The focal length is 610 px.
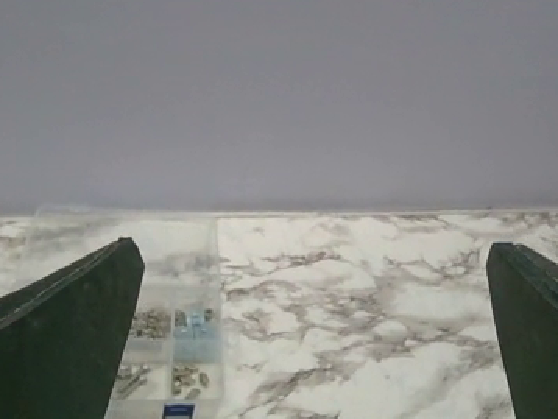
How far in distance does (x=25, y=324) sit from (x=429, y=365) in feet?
2.080

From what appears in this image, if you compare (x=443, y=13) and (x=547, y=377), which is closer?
(x=547, y=377)

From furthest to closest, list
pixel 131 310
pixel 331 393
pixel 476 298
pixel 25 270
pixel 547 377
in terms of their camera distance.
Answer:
pixel 476 298 → pixel 25 270 → pixel 331 393 → pixel 131 310 → pixel 547 377

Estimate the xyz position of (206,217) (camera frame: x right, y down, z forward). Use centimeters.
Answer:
(-8.9, 0.9, 78.4)

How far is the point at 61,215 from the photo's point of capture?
0.740 meters

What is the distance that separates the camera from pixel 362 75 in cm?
70.2

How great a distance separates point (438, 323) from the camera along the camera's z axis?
2.391ft

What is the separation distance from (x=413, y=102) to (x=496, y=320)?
2.092 feet

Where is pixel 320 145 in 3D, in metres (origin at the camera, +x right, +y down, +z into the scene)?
(0.053, -0.080, 0.763)

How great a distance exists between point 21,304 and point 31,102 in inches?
23.02

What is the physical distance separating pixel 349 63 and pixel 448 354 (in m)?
0.353

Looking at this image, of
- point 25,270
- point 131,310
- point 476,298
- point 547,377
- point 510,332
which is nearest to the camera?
point 547,377

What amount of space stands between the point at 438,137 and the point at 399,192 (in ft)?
0.329

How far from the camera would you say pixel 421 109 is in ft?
2.485

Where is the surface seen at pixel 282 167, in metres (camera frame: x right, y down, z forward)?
(0.006, -0.054, 0.775)

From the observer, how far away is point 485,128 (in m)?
0.805

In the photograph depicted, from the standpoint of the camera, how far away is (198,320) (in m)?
0.660

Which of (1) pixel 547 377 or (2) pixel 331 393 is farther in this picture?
(2) pixel 331 393

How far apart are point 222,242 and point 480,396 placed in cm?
34.9

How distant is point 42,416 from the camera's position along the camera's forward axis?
0.107m

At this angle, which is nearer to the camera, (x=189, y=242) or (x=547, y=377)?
(x=547, y=377)

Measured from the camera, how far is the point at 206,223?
0.774 meters

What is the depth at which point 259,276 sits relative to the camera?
72.9 cm
